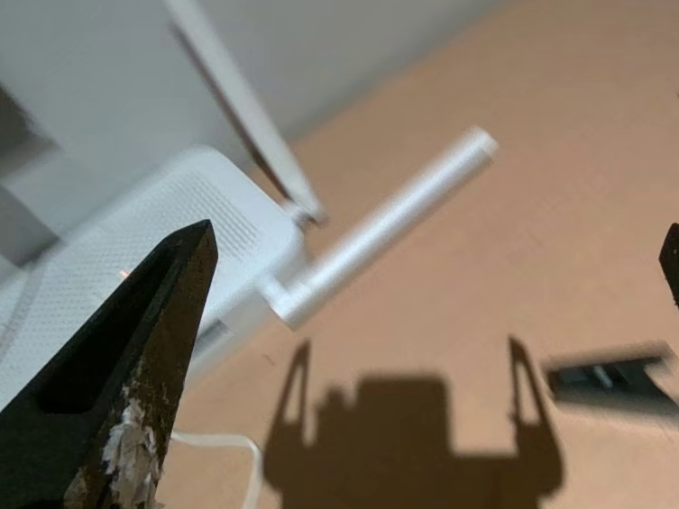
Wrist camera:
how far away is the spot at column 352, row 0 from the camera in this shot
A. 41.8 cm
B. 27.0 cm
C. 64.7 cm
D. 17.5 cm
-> A
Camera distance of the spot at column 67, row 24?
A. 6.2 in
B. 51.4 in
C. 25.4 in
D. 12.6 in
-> D
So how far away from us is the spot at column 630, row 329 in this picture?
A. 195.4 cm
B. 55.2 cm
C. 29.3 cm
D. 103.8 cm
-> C
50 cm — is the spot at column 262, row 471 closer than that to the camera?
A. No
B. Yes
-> B
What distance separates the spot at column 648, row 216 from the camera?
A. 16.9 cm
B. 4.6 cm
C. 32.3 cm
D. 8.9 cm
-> C
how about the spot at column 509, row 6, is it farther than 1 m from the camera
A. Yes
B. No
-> B
